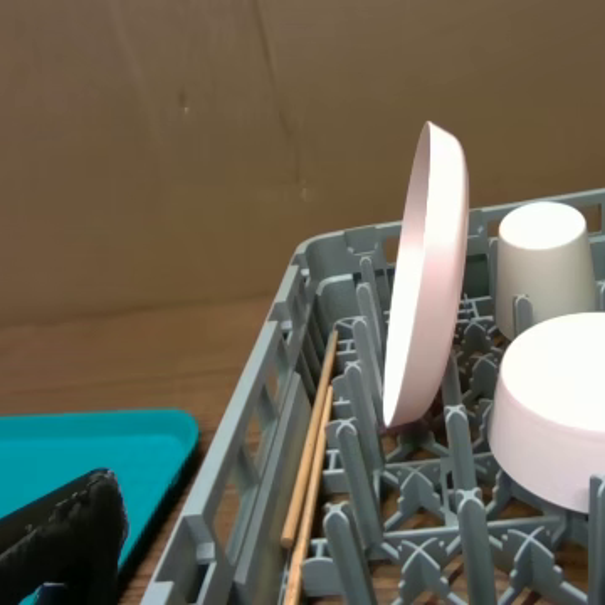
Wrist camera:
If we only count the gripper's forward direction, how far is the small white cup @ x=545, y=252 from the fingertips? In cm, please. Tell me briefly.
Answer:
The small white cup @ x=545, y=252 is 26.0 centimeters ahead.
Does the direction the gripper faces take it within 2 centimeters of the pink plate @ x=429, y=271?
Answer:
No
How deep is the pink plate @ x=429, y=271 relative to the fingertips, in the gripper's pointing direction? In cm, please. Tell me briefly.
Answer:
The pink plate @ x=429, y=271 is 16.4 centimeters ahead.
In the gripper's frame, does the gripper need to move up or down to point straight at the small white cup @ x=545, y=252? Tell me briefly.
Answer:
It's down.
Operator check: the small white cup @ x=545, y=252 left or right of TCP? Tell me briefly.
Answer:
The small white cup @ x=545, y=252? right.
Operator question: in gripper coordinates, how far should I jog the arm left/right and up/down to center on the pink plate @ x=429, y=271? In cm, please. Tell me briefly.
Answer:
It's 2.1 centimeters to the right and 2.2 centimeters down.
